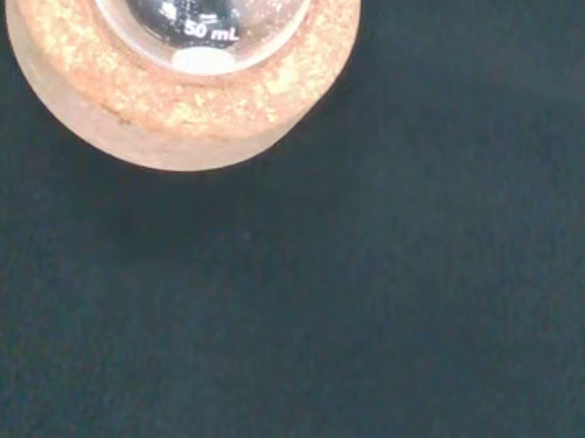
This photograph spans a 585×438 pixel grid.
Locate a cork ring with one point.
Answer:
(165, 119)

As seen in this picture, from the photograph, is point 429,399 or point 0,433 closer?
point 0,433

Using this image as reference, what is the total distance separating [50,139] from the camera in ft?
0.789

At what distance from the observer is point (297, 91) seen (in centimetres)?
22.8

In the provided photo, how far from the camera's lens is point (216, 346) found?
0.794 ft

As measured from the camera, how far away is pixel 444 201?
0.267m

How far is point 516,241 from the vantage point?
0.890 ft

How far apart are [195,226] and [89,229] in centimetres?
2.4

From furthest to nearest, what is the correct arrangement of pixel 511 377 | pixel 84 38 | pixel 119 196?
pixel 511 377 → pixel 119 196 → pixel 84 38

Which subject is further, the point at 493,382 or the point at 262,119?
the point at 493,382

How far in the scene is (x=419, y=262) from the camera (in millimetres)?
262

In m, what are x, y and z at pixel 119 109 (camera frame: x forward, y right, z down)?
(0.216, -0.036, -0.023)

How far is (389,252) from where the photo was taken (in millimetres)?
260

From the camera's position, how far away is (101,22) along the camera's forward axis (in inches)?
8.49

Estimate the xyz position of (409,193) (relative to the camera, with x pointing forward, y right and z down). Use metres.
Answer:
(0.265, 0.031, -0.007)

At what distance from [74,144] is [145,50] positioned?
0.121 ft

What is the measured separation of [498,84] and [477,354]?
7.7 cm

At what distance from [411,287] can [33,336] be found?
0.303 ft
